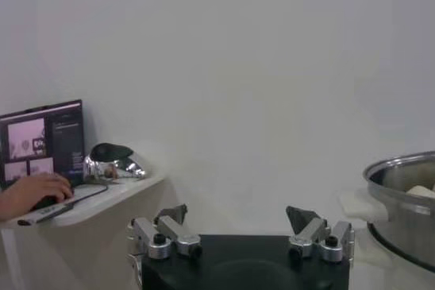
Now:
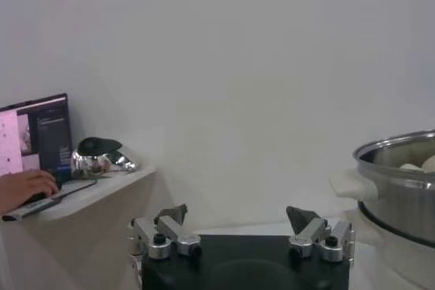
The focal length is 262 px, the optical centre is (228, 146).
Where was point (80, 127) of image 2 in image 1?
[93, 131]
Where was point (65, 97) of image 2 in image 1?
[79, 103]
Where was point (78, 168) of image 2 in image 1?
[90, 172]
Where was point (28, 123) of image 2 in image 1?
[44, 127]
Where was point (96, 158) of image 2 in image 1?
[107, 164]
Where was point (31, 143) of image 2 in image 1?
[46, 146]
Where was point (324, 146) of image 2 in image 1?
[333, 159]
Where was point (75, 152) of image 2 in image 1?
[87, 157]
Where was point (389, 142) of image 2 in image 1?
[400, 161]
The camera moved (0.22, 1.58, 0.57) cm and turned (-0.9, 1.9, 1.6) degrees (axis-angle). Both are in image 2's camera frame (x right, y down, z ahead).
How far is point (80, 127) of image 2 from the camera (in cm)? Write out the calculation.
Match in image 1: (93, 131)
Lens distortion: small
With the camera's turn undone = (93, 131) rotated by (0.9, -1.9, -1.6) degrees = (81, 131)
Shift in y = 131 - 127 = 4 px, too small to triangulate
Depth ≈ 82.1 cm
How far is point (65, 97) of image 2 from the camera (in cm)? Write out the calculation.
Match in image 1: (79, 103)
Lens distortion: small
With the camera's turn undone = (79, 103) rotated by (0.9, -1.9, -1.6) degrees = (66, 102)
Shift in y = 102 - 97 = 5 px, too small to triangulate
Depth ≈ 80.4 cm
